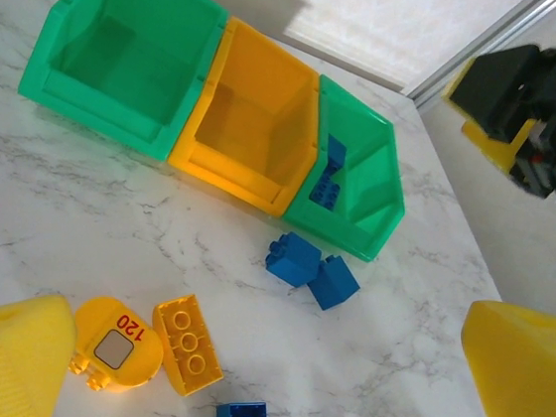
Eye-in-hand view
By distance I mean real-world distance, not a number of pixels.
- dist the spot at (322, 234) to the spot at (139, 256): 7.1 in
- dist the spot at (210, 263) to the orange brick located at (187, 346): 3.1 in
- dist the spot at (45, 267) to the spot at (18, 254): 0.7 in
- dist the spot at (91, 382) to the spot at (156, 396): 1.9 in
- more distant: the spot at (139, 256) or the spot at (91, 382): the spot at (139, 256)
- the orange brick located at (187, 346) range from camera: 11.1 in
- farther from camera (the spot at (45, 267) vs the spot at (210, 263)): the spot at (210, 263)
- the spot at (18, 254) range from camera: 10.1 in
